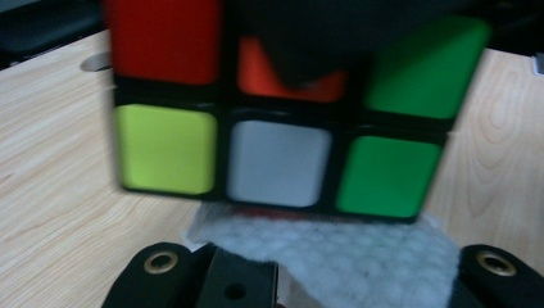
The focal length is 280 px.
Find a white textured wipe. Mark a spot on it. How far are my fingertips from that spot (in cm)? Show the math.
Where the fingertips would meet: pixel (297, 170), depth ≈ 11.2 cm
White textured wipe: pixel (361, 265), depth ≈ 7.6 cm
Ahead = object depth - fingertip depth = 7.6 - 11.2 = -3.6 cm
Right of the fingertips ≈ 1.4 cm
Down from the fingertips ≈ 2.4 cm
Total distance = √(ahead² + right² + down²) = √((-3.6)² + 1.4² + 2.4²) = 4.5 cm
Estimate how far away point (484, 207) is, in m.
0.168
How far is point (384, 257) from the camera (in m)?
0.077
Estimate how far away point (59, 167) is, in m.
0.206
